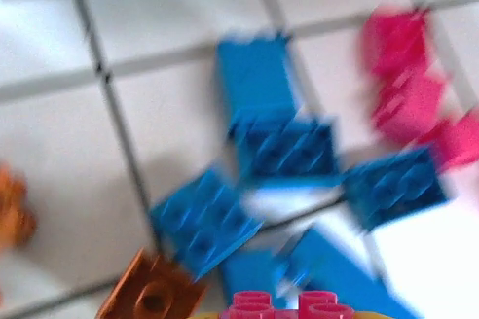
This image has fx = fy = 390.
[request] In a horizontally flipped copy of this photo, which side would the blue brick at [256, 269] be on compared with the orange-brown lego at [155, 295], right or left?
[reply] left
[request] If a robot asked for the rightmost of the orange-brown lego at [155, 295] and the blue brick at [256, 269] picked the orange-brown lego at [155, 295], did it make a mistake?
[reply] yes
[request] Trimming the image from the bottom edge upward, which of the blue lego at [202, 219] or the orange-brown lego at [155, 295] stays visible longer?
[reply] the blue lego
